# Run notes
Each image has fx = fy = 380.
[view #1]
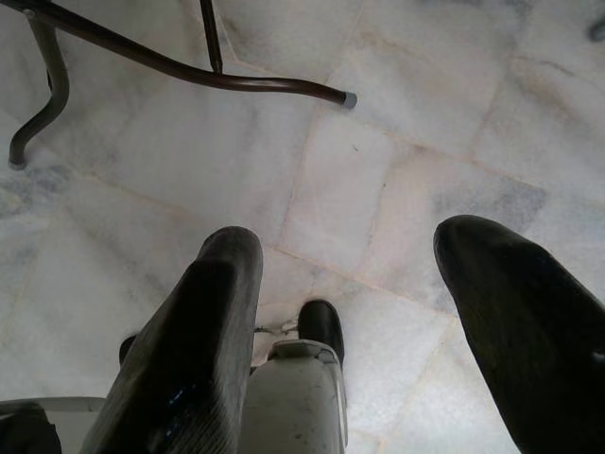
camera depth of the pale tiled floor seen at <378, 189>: 64.3 centimetres
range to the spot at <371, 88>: 65.8 centimetres
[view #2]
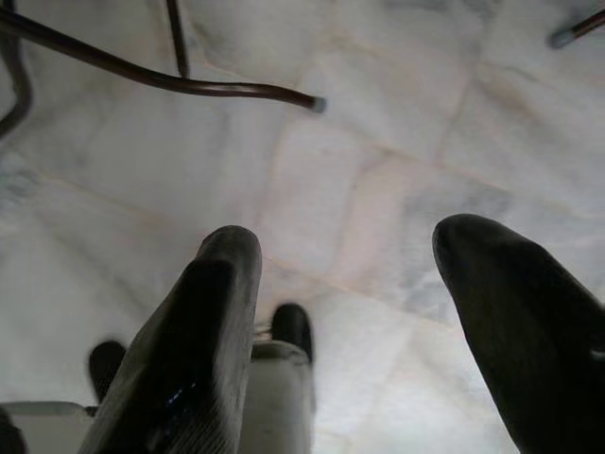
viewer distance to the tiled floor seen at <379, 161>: 65.0 centimetres
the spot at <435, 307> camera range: 62.8 centimetres
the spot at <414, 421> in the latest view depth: 62.0 centimetres
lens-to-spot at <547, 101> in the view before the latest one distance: 63.8 centimetres
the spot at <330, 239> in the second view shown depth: 64.4 centimetres
